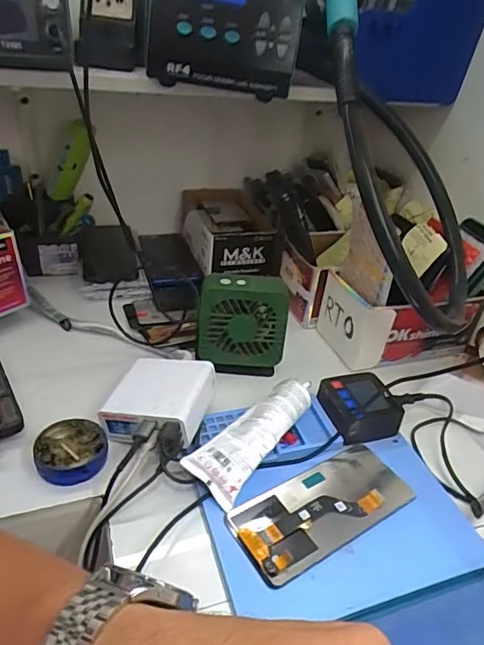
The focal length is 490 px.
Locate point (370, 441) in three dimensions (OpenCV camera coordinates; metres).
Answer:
(0.128, 0.119, 0.487)

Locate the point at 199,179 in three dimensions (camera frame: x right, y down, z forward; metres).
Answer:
(-0.073, -0.246, 0.841)

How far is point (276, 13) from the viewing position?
49.9 cm

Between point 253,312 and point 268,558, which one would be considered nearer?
point 268,558

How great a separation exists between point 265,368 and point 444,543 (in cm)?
24.4

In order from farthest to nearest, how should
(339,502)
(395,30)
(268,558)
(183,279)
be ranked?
1. (183,279)
2. (395,30)
3. (339,502)
4. (268,558)

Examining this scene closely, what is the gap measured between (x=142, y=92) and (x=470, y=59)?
422 mm

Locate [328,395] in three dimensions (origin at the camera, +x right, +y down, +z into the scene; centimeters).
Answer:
(8.9, 7.6, 50.3)

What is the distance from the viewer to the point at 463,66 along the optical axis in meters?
0.63

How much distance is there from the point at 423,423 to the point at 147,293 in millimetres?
381

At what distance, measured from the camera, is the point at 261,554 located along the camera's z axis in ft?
1.22

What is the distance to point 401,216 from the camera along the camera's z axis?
2.323 feet

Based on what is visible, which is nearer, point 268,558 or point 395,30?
point 268,558

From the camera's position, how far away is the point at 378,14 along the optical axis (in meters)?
0.57

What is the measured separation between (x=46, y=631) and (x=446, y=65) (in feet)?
2.31

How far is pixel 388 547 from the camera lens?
392mm

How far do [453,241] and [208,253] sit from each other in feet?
1.03

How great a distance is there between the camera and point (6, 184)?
2.098 ft

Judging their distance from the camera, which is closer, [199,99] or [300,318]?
[199,99]

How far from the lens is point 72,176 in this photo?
66.1 cm

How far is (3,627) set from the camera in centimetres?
21.2

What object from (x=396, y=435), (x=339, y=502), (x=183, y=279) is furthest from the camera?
(x=183, y=279)

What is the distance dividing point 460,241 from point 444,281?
0.159 ft
